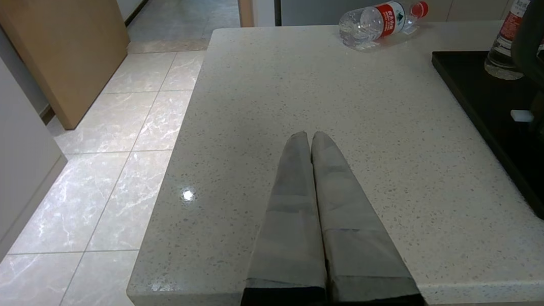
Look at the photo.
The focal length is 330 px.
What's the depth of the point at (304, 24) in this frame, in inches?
approximately 65.1 in

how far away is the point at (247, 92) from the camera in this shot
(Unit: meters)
approximately 0.550 m

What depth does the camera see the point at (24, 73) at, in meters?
approximately 1.786 m

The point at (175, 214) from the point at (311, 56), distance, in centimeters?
approximately 41.9 cm

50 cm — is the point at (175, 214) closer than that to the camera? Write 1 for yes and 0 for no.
1

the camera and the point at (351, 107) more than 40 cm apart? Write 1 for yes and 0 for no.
1

